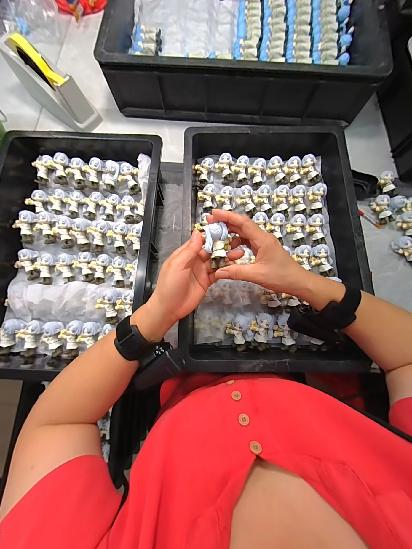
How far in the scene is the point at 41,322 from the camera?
366 mm

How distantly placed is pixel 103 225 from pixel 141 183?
0.365ft

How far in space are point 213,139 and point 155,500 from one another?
51.1 cm

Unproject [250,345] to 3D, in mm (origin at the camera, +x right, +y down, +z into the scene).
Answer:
(80, 127, 355)

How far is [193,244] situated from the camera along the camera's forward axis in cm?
25.0

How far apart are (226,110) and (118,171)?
11.64 inches

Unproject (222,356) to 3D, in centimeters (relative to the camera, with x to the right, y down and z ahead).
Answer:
(2.9, 14.9, 36.0)

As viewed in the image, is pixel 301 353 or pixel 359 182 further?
pixel 359 182

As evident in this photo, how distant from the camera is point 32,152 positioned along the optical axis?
40.9 cm

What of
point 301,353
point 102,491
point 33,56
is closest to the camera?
point 102,491

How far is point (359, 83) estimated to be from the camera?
0.38 metres

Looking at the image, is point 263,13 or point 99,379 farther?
point 263,13

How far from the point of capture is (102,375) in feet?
0.76

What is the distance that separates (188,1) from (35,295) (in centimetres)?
77.2

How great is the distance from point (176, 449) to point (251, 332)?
0.21 metres

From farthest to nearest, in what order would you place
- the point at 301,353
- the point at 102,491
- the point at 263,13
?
the point at 263,13 > the point at 301,353 > the point at 102,491

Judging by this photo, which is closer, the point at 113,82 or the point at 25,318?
the point at 25,318

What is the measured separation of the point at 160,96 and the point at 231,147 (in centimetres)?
19.5

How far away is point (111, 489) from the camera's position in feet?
0.63

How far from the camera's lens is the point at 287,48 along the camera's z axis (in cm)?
46.4

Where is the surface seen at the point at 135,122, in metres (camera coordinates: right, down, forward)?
(-0.175, -0.376, 0.489)

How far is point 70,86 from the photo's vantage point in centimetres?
40.9

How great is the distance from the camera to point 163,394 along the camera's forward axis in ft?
1.43
